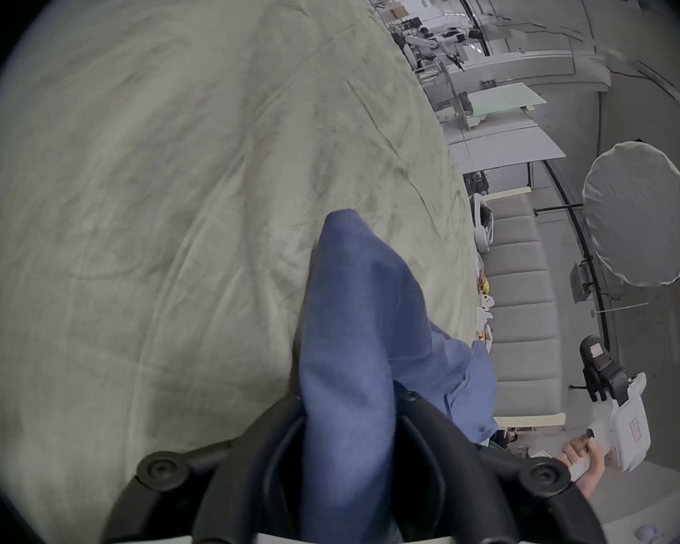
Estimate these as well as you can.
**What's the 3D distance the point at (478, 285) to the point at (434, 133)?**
0.576 m

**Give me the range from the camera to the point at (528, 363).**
0.672 m

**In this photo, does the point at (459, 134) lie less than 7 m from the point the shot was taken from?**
yes

